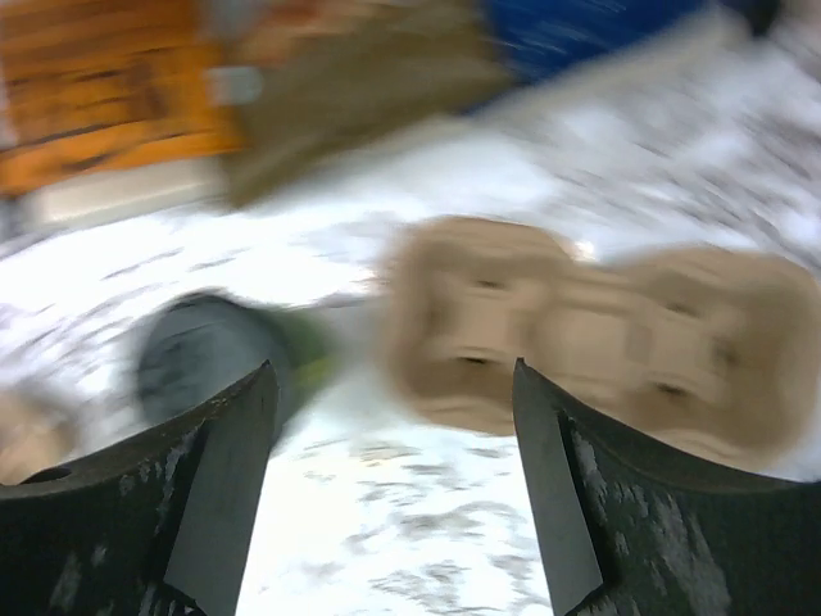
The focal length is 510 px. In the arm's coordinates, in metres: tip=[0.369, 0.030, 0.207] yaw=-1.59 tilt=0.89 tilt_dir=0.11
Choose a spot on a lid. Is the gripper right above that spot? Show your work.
Lid: pixel (207, 340)
Going straight down, the gripper lands at: (440, 347)
Offset right in the picture ≈ -0.102 m
Offset up in the picture ≈ 0.007 m
Picture right, in the arm's axes = (cos(yaw), sin(yaw)) = (cos(-1.59), sin(-1.59)) = (-0.019, -1.000)
Picture up, in the arm's axes = (-sin(yaw), cos(yaw)) = (1.000, -0.019)
Move = offset right · picture right + offset up · picture up = -0.102 · (-0.019, -1.000) + 0.007 · (1.000, -0.019) = (0.009, 0.102) m
Goal = tip + move = (0.369, 0.030) + (0.009, 0.102) = (0.378, 0.132) m
Distance to move = √(0.009² + 0.102²) = 0.102 m
Lined up (within 0.02 m)? 0.102 ≥ 0.02, so no
